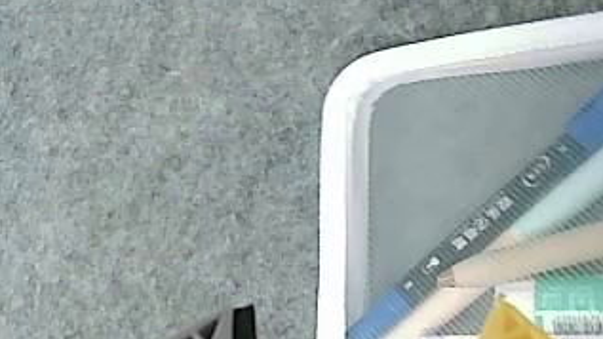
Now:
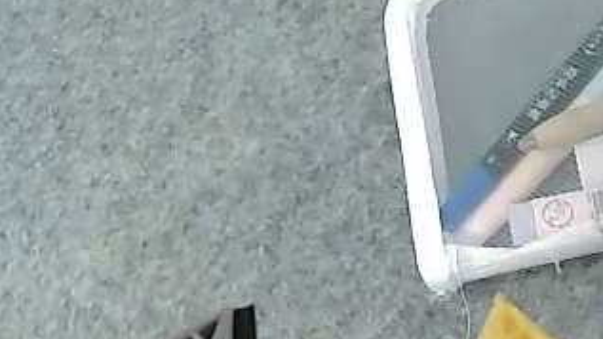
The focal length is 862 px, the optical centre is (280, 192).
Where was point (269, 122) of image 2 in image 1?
[234, 80]
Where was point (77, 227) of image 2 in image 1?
[37, 198]
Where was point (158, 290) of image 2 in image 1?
[127, 262]
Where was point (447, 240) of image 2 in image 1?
moved
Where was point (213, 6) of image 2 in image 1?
out of view
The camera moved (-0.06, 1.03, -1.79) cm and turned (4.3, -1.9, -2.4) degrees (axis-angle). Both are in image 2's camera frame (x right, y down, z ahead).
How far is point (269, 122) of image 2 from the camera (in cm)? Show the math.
In image 1: (234, 80)
Lens distortion: small
With the camera's turn undone = (234, 80) rotated by (-4.3, 1.9, 2.4) degrees = (266, 144)
Disparity in y = 144 - 122 = 22 px
Pixels from centre = 144 - 192 = -48 px
Depth = (focal length · move down - pixels from centre · move ahead) / disparity = (862 · 1.03 - (-48) · (-1.79)) / 22 = (887.86 - 85.92) / 22 = 801.94 / 22 = 36.5 cm
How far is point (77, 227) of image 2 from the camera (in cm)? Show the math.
In image 1: (37, 198)
Lens distortion: small
With the camera's turn undone = (37, 198) rotated by (-4.3, 1.9, 2.4) degrees = (66, 253)
Disparity in y = 253 - 227 = 26 px
Pixels from centre = 253 - 192 = 61 px
Depth = (focal length · move down - pixels from centre · move ahead) / disparity = (862 · 1.03 - 61 · (-1.79)) / 26 = (887.86 - (-109.19)) / 26 = 997.05 / 26 = 38.3 cm
